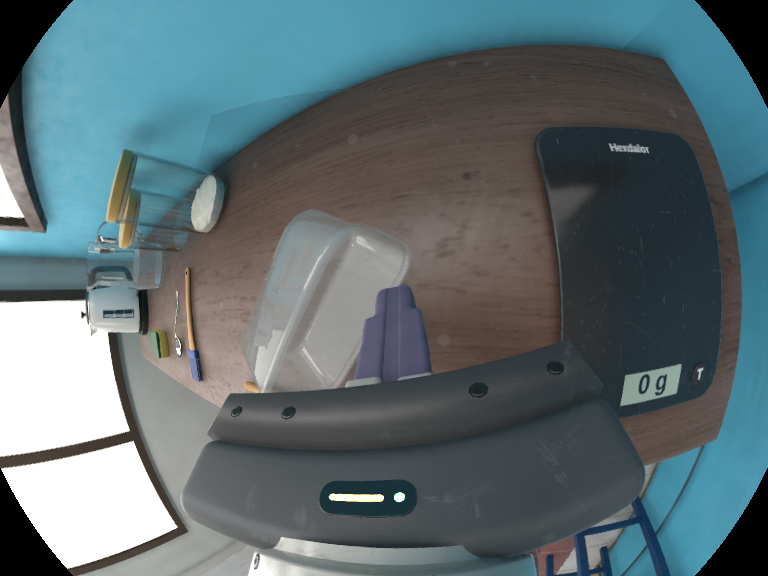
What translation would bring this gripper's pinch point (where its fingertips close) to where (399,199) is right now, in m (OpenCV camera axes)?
(0.005, -0.082, 0.053)

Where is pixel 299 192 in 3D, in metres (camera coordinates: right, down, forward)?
(-0.092, -0.104, 0.254)

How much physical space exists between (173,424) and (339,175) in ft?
5.079

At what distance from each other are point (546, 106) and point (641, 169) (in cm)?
9.5

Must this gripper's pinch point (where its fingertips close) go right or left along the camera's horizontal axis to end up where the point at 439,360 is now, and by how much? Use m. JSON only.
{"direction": "right", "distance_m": 0.036}

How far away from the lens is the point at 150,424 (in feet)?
2.574

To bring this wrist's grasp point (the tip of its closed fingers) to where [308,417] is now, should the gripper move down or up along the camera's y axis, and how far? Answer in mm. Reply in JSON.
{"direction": "down", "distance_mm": 26}

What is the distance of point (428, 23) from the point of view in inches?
5.56

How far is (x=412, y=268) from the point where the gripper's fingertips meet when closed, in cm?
5.6

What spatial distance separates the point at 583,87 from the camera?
128 mm

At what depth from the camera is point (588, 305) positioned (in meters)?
0.130

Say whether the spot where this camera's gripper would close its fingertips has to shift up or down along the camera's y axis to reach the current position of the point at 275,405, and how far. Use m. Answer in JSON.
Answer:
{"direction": "down", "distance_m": 0.027}

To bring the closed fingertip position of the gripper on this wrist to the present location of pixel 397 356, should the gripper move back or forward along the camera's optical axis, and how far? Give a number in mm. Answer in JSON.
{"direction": "back", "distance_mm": 59}

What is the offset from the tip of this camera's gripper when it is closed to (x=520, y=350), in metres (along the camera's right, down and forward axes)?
(0.092, 0.038, 0.013)

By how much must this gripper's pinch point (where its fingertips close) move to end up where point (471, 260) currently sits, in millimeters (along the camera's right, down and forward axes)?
(57, -28, 29)

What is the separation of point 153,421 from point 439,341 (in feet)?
5.014

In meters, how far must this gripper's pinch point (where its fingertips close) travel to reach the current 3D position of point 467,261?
0.068

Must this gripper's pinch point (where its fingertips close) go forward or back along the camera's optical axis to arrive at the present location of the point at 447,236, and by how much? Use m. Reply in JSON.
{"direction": "forward", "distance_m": 0.037}

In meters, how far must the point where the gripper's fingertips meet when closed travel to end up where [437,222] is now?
0.079

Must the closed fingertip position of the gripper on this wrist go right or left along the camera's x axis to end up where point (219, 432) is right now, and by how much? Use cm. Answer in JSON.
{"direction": "left", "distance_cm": 5.8}
